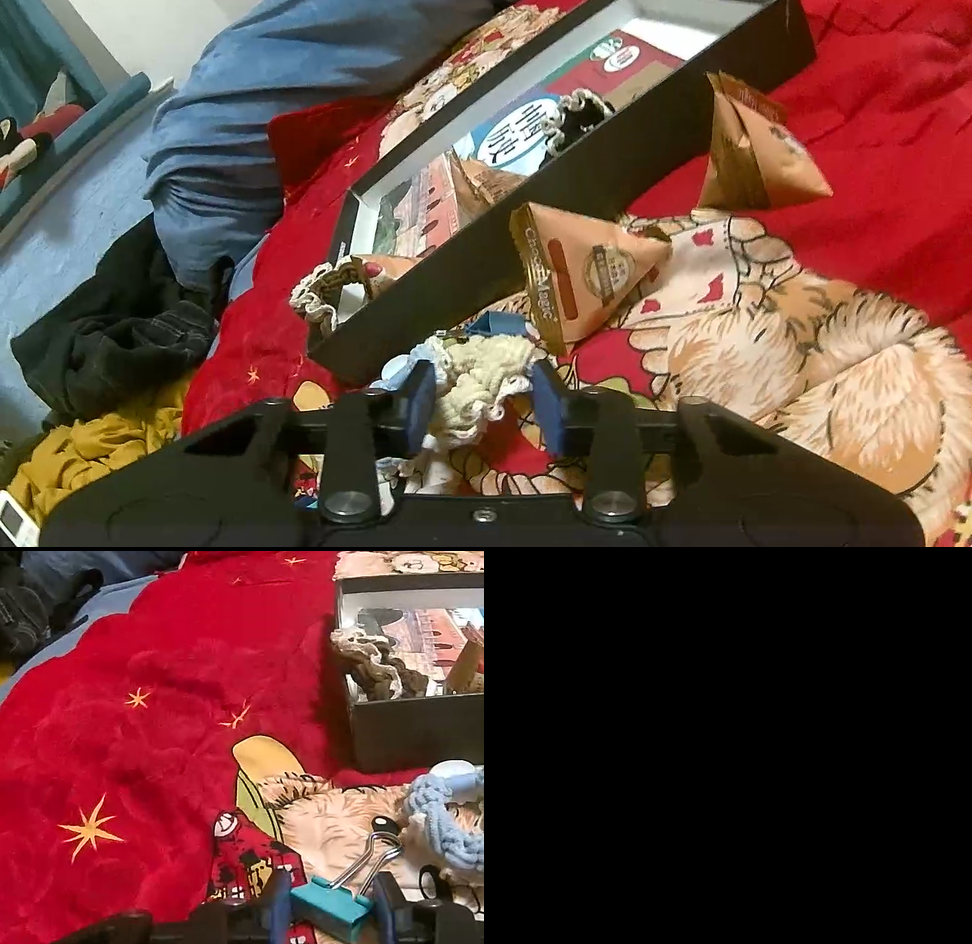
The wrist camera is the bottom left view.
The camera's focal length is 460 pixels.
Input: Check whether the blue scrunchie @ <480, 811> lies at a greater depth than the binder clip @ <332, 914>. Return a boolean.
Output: True
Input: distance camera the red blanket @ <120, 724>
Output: About 26.8 centimeters from the camera.
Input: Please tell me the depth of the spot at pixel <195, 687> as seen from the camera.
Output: The camera is 30.3 centimeters from the spot at pixel <195, 687>.
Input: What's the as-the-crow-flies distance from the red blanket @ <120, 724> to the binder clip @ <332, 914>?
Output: 17.8 centimeters
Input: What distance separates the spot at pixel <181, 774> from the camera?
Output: Roughly 22.6 centimeters from the viewpoint.
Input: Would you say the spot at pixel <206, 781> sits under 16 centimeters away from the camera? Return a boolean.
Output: False
